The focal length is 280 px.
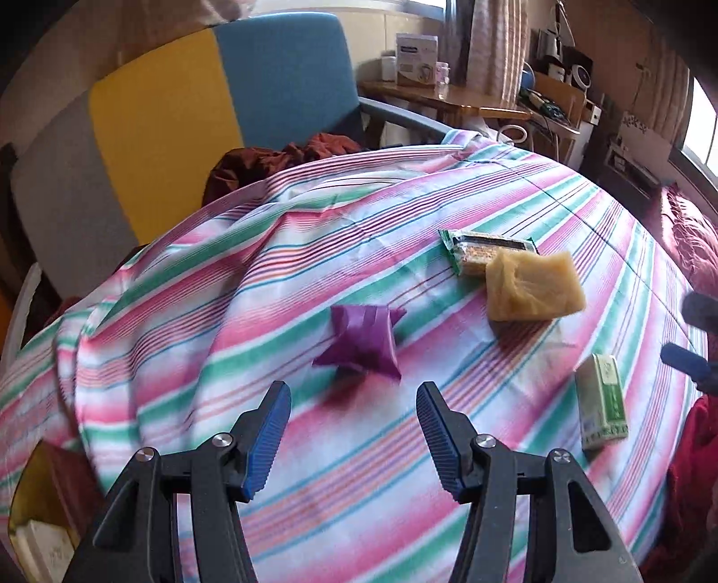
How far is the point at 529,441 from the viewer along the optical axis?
149 millimetres

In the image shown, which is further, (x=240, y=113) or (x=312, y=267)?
(x=240, y=113)

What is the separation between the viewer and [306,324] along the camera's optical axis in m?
0.209

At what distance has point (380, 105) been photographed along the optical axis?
63.5 cm

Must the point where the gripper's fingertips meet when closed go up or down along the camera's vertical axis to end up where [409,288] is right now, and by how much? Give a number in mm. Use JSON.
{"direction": "up", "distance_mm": 56}

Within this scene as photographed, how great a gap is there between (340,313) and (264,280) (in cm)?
7.6

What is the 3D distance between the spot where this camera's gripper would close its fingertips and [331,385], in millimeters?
55

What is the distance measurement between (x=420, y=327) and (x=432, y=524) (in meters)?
0.142

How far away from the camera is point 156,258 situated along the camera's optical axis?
0.218 m

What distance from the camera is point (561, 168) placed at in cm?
41.3

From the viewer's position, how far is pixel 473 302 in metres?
0.219

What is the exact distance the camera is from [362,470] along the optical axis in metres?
0.148

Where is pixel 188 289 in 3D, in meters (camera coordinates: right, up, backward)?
(-0.152, 0.022, -0.222)

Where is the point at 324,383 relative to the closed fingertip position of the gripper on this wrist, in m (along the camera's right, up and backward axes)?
(-0.019, -0.013, -0.052)

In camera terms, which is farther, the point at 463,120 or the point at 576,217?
the point at 463,120

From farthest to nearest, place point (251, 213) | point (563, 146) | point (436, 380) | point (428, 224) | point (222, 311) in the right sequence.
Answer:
point (563, 146)
point (428, 224)
point (251, 213)
point (222, 311)
point (436, 380)

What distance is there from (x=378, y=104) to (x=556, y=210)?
0.611 meters

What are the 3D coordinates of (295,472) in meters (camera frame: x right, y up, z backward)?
(-0.035, -0.097, -0.146)

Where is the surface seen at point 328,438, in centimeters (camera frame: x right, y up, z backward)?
(-1.6, -7.8, -16.0)

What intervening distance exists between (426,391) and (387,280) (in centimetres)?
14.1

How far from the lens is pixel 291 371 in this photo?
0.187 metres

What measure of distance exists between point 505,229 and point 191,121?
0.721 meters

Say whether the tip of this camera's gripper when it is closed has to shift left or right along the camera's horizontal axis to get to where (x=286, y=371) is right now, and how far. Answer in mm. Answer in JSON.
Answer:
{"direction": "left", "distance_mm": 46}

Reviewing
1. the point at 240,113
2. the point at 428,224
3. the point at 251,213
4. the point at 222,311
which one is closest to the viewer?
the point at 222,311

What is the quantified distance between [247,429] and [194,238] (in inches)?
9.41

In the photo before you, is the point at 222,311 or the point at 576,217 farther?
the point at 576,217

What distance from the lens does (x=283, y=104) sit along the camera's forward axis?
1.853ft
